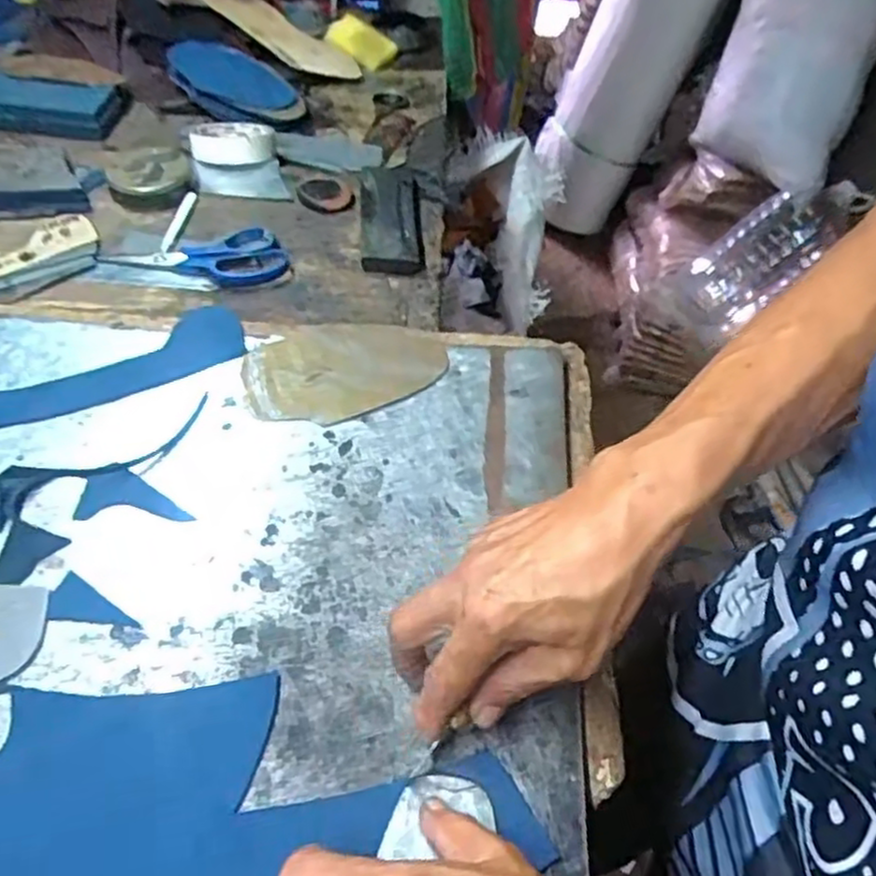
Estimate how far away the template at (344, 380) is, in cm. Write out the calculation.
Edges: (242, 379), (447, 370)
Real size ~ 14.8 cm
Apparent size = sqrt((447 - 242)**2 + (379 - 370)**2) = 205 px
Focal length ~ 720 px
Distance = focal length * real size / apparent size = 720 * 14.8 / 205 = 52.0 cm
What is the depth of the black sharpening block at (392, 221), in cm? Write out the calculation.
Edges: (391, 168), (392, 275)
Real size ~ 10.2 cm
Apparent size = sqrt((392 - 391)**2 + (275 - 168)**2) = 107 px
Distance = focal length * real size / apparent size = 720 * 10.2 / 107 = 68.6 cm
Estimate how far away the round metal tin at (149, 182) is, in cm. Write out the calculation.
Edges: (106, 179), (192, 180)
Real size ~ 8.3 cm
Apparent size = sqrt((192 - 106)**2 + (180 - 179)**2) = 86 px
Distance = focal length * real size / apparent size = 720 * 8.3 / 86 = 69.5 cm
